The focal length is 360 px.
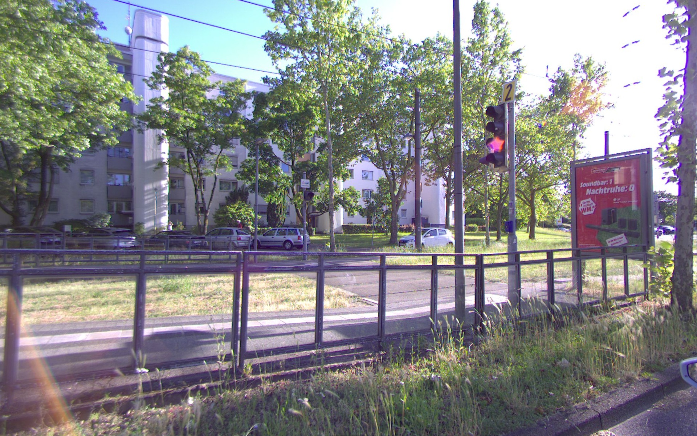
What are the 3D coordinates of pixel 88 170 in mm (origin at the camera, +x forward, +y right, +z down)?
(35176, -25887, -4688)

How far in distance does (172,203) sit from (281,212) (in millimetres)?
13565

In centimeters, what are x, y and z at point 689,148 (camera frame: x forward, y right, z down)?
(527, 499, -102)

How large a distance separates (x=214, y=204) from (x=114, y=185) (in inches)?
391

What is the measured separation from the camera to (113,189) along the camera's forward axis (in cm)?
3620

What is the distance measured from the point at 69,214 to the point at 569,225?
41.2 metres

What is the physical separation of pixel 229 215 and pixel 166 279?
30.0 metres

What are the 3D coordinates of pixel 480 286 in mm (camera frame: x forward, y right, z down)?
(8013, 2896, 1408)

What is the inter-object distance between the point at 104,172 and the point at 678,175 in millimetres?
42897

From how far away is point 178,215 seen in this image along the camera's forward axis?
130 feet

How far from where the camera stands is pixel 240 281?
8397mm

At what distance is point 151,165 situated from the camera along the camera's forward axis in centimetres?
3453

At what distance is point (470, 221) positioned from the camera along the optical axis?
201 ft

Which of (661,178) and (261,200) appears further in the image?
(261,200)

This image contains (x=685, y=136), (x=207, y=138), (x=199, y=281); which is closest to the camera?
(x=685, y=136)

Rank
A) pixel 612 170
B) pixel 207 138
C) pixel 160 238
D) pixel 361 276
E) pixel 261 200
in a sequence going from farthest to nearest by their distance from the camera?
pixel 261 200 > pixel 207 138 > pixel 160 238 > pixel 361 276 > pixel 612 170

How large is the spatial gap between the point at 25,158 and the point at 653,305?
42010 millimetres

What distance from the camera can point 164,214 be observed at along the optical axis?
116 feet

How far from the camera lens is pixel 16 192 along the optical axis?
96.1ft

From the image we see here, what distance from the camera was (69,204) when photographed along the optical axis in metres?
34.2

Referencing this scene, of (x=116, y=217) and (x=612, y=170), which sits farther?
(x=116, y=217)

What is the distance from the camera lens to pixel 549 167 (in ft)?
141

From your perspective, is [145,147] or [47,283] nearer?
[47,283]
